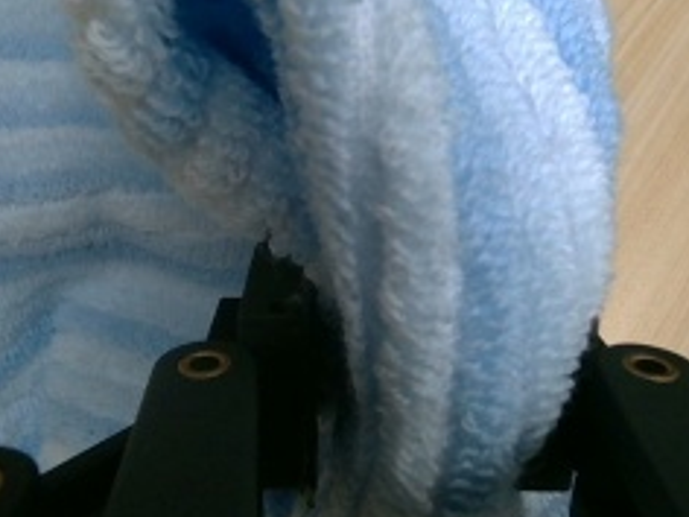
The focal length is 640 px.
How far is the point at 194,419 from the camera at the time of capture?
0.06 meters

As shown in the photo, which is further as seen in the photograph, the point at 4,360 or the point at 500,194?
the point at 4,360

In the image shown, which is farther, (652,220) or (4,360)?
(652,220)

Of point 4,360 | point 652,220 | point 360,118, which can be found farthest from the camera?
point 652,220

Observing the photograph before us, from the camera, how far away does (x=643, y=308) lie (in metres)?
0.21

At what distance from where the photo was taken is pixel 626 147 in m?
0.22

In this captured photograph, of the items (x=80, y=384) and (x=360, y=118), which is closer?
(x=360, y=118)

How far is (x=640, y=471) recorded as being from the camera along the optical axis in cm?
6.1

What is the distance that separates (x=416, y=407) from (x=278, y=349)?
0.02 metres

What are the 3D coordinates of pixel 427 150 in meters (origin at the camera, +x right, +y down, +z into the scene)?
(0.008, -0.011, 0.064)

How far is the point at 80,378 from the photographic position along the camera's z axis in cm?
12.1

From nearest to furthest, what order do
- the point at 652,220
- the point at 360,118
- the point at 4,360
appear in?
the point at 360,118 < the point at 4,360 < the point at 652,220

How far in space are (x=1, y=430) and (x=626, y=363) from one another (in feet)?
0.33

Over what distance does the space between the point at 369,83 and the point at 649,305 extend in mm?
176

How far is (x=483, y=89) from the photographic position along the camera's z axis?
6.7 centimetres

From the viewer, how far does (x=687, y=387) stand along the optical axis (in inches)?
2.80

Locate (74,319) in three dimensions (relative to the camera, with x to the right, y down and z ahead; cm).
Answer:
(-5.1, 1.2, 12.0)

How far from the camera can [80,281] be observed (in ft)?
0.39

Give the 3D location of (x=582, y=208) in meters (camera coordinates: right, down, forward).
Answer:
(0.027, -0.006, 0.072)

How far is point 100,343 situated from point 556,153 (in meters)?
0.09

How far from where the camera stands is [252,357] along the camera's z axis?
0.07 meters
